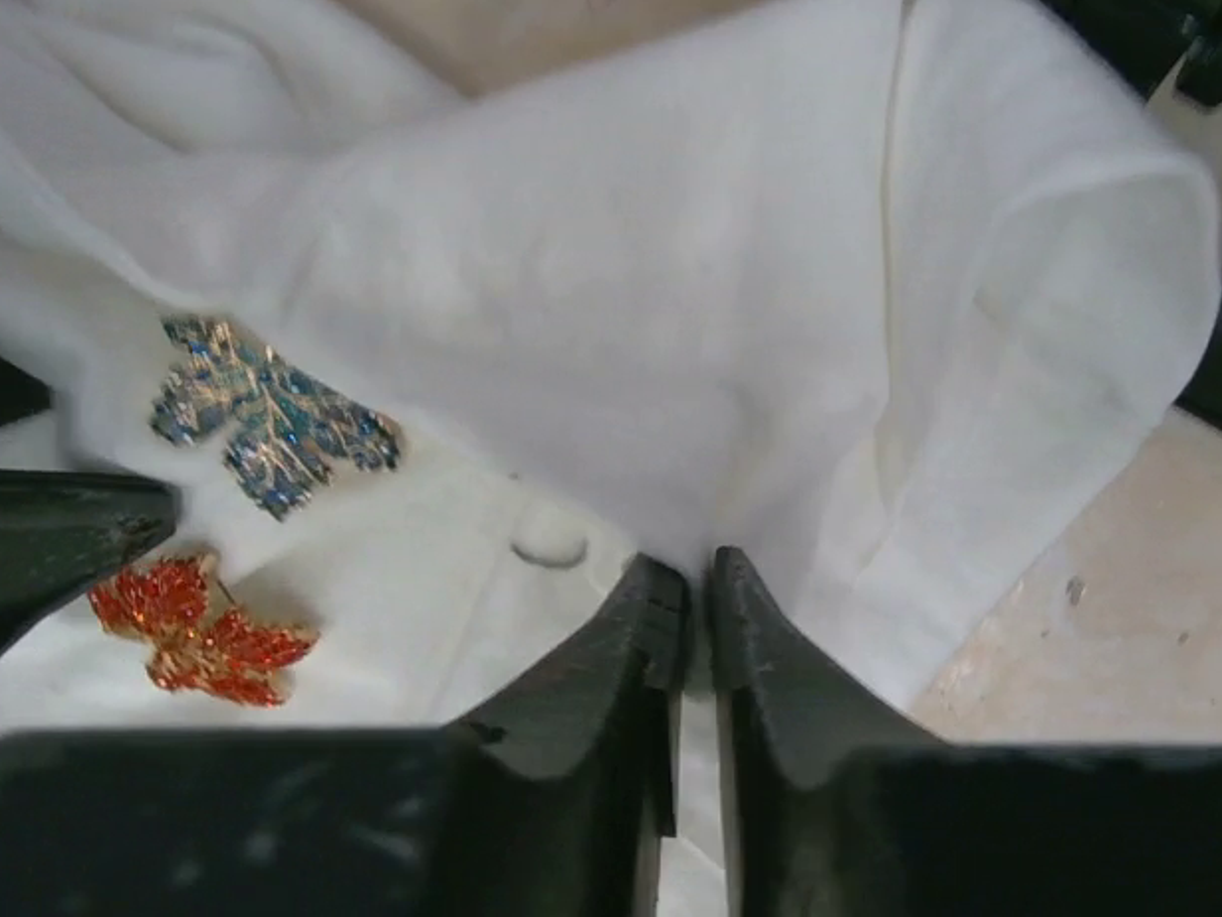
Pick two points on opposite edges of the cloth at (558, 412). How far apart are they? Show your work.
Real size ≈ 20.8 cm
Endpoints: (58, 412), (1161, 412)
Size in the image = 1161 - 58 = 1103 px
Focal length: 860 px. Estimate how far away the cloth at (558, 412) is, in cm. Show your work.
Depth = focal length × real size / size in the image = 860 × 20.8 / 1103 = 16.2 cm
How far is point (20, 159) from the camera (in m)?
0.14
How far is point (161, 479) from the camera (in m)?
0.17
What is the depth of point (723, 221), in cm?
14.8
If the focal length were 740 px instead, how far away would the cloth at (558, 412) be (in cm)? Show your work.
Depth = focal length × real size / size in the image = 740 × 20.8 / 1103 = 14.0 cm
